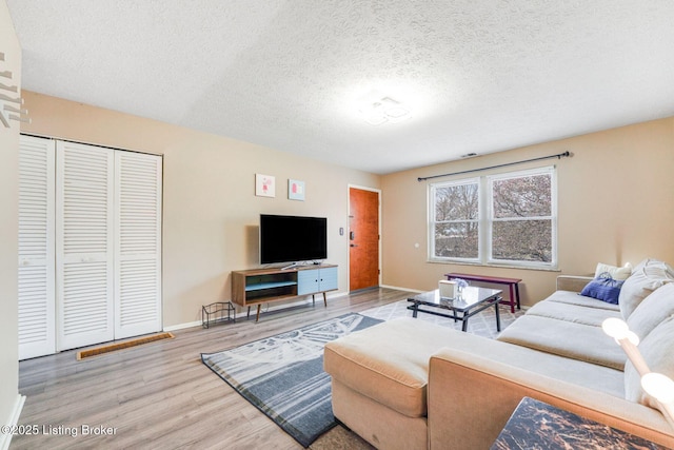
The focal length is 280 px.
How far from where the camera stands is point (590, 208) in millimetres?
3668

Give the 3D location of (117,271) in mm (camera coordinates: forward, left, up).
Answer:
(2982, 2324, -490)

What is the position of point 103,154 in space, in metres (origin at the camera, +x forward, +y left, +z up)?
(2.94, 2.44, 0.74)

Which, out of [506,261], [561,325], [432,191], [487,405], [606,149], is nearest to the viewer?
[487,405]

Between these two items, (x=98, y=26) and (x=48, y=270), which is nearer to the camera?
(x=98, y=26)

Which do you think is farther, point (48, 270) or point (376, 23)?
point (48, 270)

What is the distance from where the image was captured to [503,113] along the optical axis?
9.91 feet

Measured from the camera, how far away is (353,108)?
2885 mm

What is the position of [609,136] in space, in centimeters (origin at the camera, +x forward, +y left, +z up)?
(353, -341, 111)

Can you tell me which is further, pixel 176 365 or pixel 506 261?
pixel 506 261

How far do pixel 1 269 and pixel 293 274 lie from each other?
9.97 ft

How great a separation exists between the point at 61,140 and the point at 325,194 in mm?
3351

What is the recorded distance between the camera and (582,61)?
213 cm

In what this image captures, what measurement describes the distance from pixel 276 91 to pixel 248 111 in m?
0.57

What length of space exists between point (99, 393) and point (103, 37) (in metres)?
2.48

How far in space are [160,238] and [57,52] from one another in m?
1.87

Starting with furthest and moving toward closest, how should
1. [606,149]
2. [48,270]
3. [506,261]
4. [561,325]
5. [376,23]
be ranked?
[506,261], [606,149], [48,270], [561,325], [376,23]

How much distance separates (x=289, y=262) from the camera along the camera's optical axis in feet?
14.4

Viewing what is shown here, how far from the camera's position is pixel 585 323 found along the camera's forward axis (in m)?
2.13

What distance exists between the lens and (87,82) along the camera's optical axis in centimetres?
244

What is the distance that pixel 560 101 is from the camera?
9.07 ft

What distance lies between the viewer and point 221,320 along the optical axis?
3654 millimetres

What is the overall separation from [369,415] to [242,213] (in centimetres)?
311
